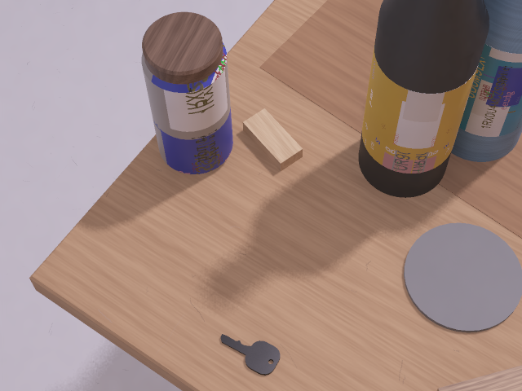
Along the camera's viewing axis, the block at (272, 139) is 81 cm out.
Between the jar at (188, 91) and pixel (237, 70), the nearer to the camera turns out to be the jar at (188, 91).
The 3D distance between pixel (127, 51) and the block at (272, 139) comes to 125 cm.
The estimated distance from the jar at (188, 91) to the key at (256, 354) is 21 cm.
